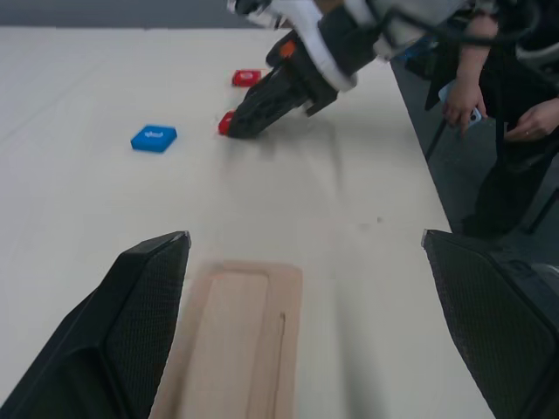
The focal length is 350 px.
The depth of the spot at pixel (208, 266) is 20.0 cm.
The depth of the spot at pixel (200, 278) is 19.3 cm.
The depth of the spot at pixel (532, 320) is 6.0 cm.
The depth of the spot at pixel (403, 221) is 23.1 cm.
